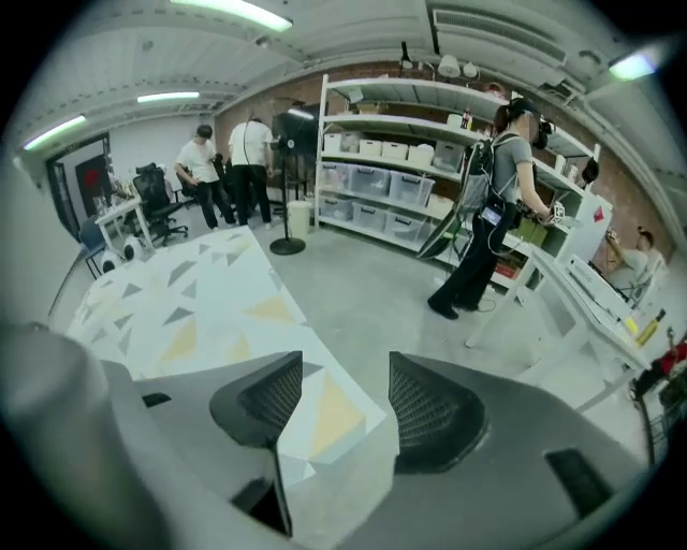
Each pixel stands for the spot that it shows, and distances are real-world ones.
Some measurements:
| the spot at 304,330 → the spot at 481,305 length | 1.69 m |
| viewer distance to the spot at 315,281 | 1.34 m |
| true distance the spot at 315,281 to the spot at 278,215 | 1.75 m |
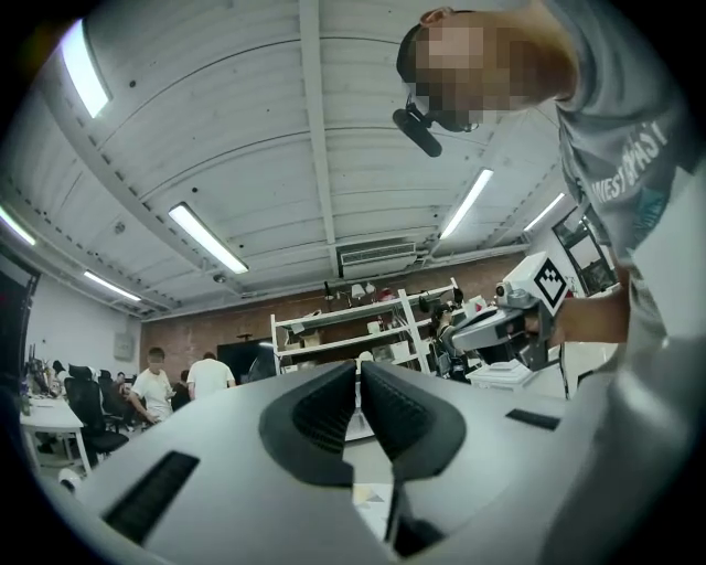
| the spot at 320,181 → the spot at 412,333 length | 2.13 m |
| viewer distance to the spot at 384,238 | 2.40 m |
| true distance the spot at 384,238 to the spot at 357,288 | 0.84 m |
